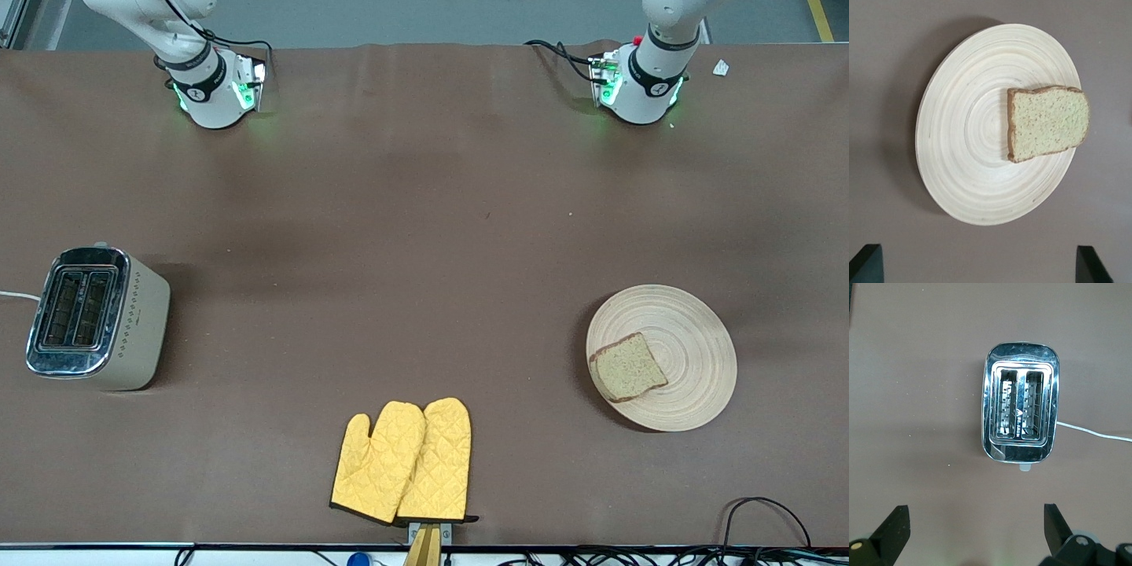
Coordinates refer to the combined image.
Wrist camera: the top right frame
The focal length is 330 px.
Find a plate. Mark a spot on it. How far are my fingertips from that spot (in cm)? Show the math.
Where the fingertips would meet: at (979, 265), depth ≈ 16.4 cm
Plate: at (968, 137), depth ≈ 47.9 cm
Ahead = object depth - fingertip depth = 47.9 - 16.4 = 31.5 cm
Right of the fingertips ≈ -3.6 cm
Down from the fingertips ≈ -6.7 cm
Straight-line distance = √(ahead² + right² + down²) = √(31.5² + (-3.6)² + (-6.7)²) = 32.4 cm
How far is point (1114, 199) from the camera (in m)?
0.795
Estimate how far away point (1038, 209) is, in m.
0.637
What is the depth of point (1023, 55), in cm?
48.6
